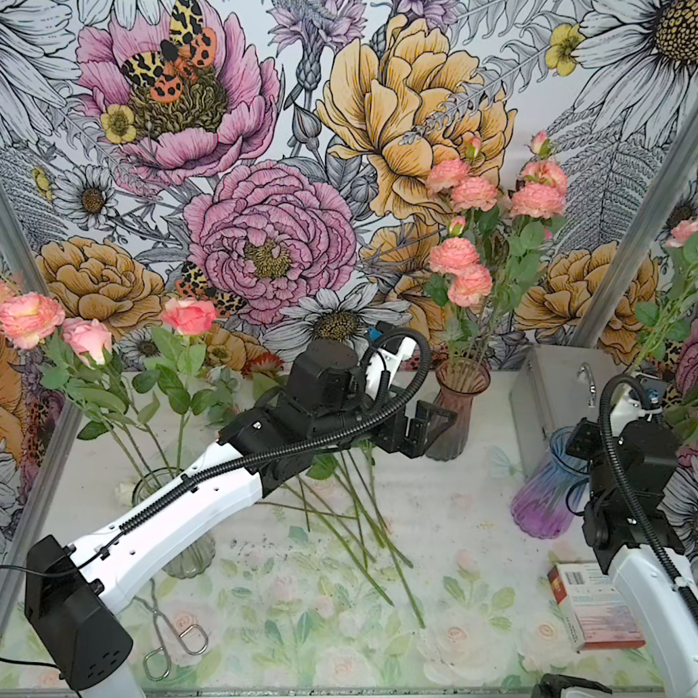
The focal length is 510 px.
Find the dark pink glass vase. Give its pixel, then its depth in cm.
(460, 378), 98.3 cm
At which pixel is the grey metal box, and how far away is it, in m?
(552, 388), 1.001 m
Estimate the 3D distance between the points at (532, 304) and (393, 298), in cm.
31.2
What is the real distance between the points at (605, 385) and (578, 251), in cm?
60.5
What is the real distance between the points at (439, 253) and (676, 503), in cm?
62.1
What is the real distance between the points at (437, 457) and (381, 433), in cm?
48.2
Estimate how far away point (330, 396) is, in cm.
54.6
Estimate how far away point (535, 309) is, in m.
1.148
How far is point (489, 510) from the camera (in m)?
1.006
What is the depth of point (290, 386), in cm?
54.3
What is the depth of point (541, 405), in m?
1.003
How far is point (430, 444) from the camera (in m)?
0.626
